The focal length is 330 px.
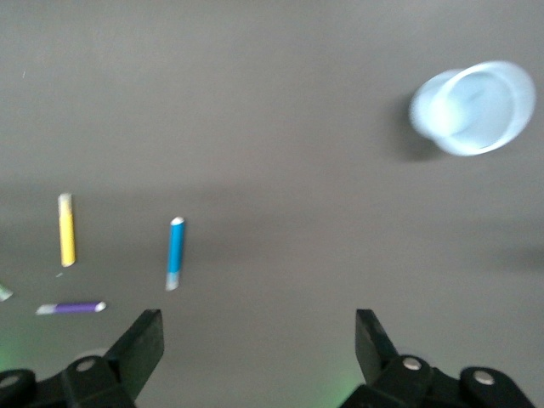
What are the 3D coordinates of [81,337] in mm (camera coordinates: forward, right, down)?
(626, -371, 253)

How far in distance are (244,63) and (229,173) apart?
6.07 inches

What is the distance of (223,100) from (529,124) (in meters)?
0.406

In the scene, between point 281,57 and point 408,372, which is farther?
point 281,57

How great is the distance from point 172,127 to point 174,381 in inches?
19.22

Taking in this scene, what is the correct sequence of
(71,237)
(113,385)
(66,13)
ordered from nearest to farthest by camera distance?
1. (113,385)
2. (66,13)
3. (71,237)

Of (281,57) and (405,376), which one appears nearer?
(405,376)

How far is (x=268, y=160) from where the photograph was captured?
47.6 cm

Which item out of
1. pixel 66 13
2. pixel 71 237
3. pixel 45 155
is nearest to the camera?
pixel 66 13

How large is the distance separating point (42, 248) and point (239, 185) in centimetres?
37.2

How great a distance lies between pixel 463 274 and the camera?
50.2 centimetres

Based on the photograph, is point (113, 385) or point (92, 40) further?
point (92, 40)

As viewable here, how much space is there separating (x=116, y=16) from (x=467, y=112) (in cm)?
47.5

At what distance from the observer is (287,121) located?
1.494ft

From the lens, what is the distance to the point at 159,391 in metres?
0.654

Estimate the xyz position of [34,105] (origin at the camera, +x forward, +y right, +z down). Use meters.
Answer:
(0.485, -0.357, -0.148)

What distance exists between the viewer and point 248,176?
48.7cm

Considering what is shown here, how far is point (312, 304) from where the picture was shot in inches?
21.57

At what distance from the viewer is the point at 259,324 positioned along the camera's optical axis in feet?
1.876

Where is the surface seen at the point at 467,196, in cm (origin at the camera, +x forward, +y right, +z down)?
(46.4, 27.4, -1.2)

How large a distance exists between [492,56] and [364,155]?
0.634ft

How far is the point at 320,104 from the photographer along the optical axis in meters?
0.444

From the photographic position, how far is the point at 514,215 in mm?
465
